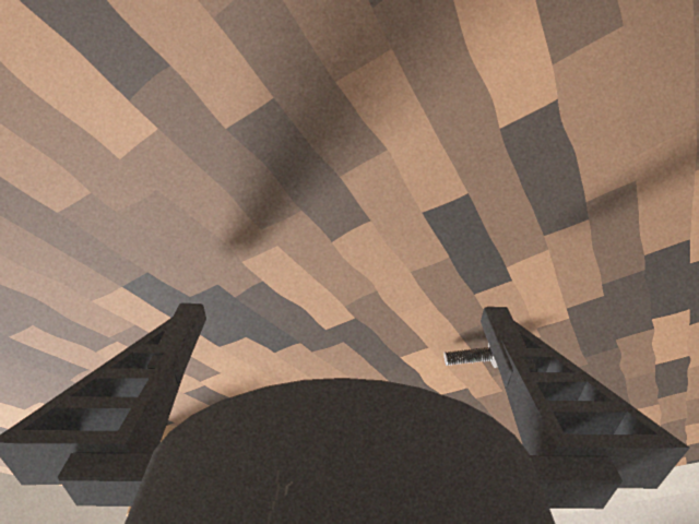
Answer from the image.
| distance between the spot at column 602, row 195 and the bolt at column 470, row 356 (inches) | 3.2 |
| depth at the spot at column 602, row 195 (inches) | 4.8 |
| point-to-point distance the spot at column 541, row 214–the spot at column 111, row 276 (inches) | 5.3 |
| the spot at column 384, row 296 camera range (inches) | 6.0 |
| the bolt at column 470, row 356 minus the spot at column 541, row 214 depth (inches) | 1.8 |
| range offset the spot at column 107, row 516 behind the spot at column 529, row 260 (inches) | 14.4 |
| the spot at column 557, row 164 distance from viewpoint (inches) | 4.5 |
